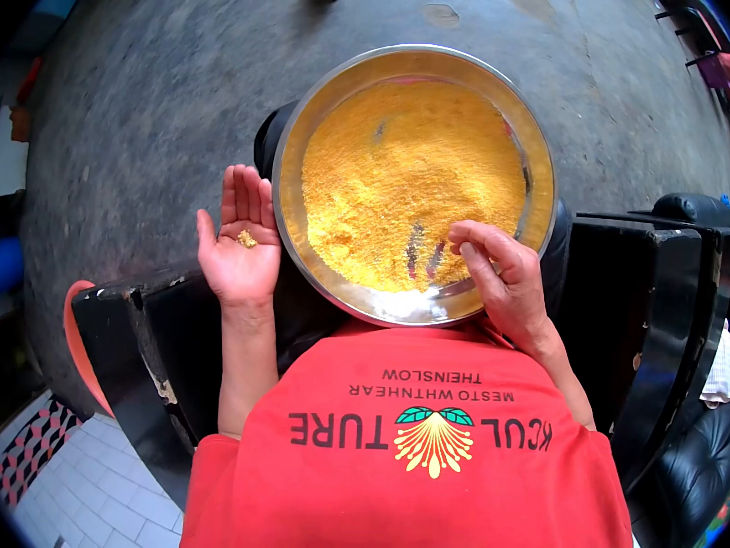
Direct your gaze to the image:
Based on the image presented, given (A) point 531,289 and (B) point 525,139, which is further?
(B) point 525,139

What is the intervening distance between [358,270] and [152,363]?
0.264m

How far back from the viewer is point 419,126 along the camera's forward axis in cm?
25.8

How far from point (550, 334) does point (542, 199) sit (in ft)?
0.478

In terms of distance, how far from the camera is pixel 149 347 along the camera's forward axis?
0.236 m

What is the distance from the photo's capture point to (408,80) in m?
0.237

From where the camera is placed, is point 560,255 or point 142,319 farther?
point 560,255

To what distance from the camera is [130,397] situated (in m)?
1.247

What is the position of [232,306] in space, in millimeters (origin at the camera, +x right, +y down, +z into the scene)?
(-131, 32, 255)

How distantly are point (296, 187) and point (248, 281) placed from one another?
0.338ft

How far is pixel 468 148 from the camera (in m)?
0.262

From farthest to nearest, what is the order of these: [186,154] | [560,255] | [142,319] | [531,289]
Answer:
[186,154], [560,255], [142,319], [531,289]

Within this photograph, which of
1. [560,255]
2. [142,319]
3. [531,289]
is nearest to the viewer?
[531,289]

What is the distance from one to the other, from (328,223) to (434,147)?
13.6cm

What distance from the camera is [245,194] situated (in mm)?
247

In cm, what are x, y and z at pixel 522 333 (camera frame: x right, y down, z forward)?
(13.7, 5.2, 21.4)

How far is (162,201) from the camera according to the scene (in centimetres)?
75.5

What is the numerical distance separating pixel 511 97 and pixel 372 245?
8.82 inches

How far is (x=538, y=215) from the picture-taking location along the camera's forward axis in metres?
0.263

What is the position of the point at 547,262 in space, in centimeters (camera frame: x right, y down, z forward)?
(25.4, -1.7, 33.3)

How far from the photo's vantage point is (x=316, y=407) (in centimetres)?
19.0

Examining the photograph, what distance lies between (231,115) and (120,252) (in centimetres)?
72.8
